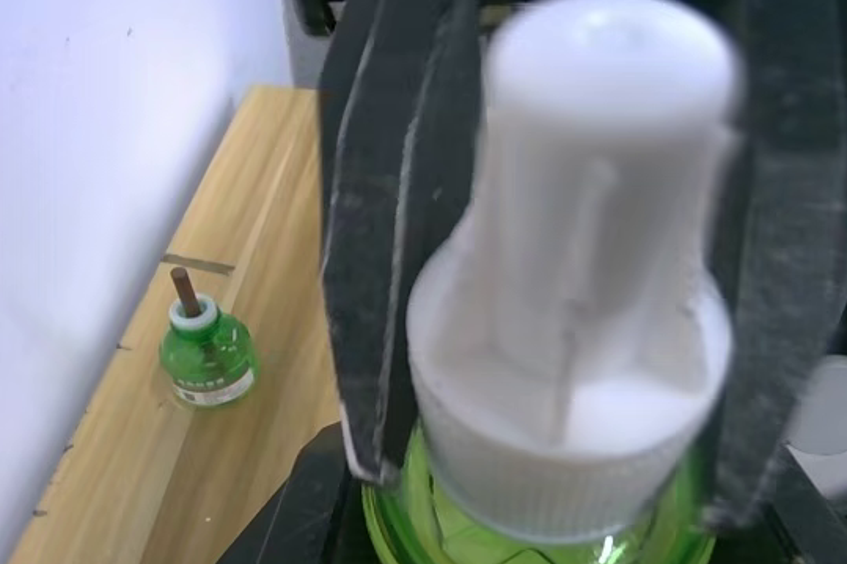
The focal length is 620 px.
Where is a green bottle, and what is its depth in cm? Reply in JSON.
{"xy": [208, 354], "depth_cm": 30.3}
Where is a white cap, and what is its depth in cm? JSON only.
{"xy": [612, 377], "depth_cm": 5.4}
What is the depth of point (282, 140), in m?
0.471
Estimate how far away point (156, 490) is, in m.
0.291
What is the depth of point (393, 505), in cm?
7.2
